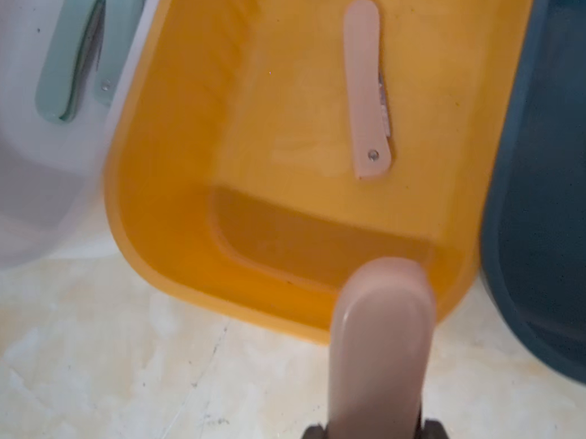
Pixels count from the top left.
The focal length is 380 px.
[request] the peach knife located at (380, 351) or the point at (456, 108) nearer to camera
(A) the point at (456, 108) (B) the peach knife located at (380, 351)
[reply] (B) the peach knife located at (380, 351)
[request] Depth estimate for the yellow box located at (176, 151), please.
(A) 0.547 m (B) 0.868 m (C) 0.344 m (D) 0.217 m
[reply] (D) 0.217 m
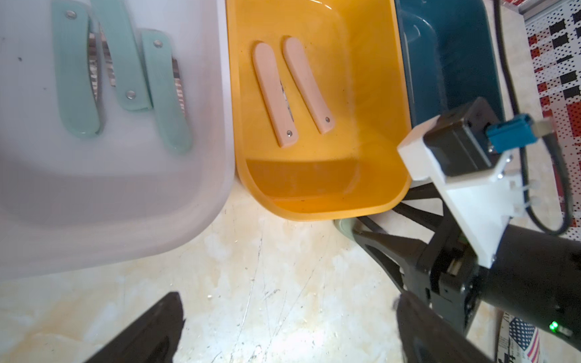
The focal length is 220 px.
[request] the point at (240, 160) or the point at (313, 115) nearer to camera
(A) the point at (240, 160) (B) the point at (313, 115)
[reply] (A) the point at (240, 160)
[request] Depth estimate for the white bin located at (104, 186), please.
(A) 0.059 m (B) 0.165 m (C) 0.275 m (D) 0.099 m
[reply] (B) 0.165 m
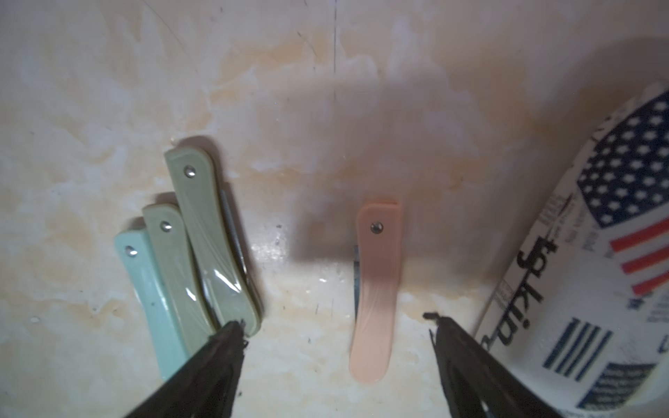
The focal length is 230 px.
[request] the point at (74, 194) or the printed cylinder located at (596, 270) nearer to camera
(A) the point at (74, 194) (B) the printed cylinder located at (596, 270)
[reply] (B) the printed cylinder located at (596, 270)
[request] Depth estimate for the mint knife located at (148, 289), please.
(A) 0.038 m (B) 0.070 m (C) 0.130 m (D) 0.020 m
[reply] (C) 0.130 m
